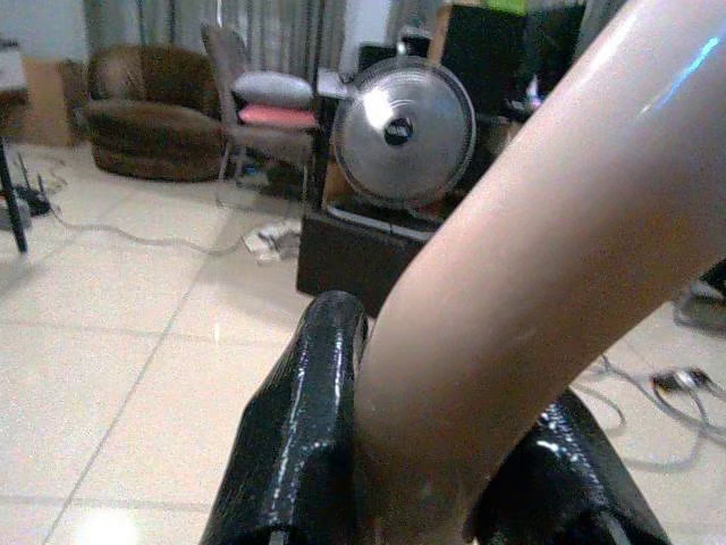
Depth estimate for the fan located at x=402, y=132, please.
1287 millimetres
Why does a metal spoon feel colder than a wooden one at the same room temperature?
Metal conducts heat away from your skin faster than wood does.
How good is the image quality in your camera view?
The image is grainy and somewhat soft, with bright reflections on shiny surfaces.
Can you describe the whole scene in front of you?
Your black gripper fingers are around a smooth, cream-coloured, tube-like object that rises towards the upper right. Beyond it is a room with a shiny tiled floor, some loose cables, and a round silver object that looks like a fan. A brown armchair and a chair stacked with cushions stand near the curtains at the back.
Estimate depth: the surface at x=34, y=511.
789 millimetres
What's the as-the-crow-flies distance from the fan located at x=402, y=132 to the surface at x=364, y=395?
1294 millimetres
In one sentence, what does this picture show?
It shows your black gripper at a thick, cream-coloured, tube-like object, with a cluttered, tile-floored room in the background.
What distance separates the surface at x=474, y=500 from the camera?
61 millimetres
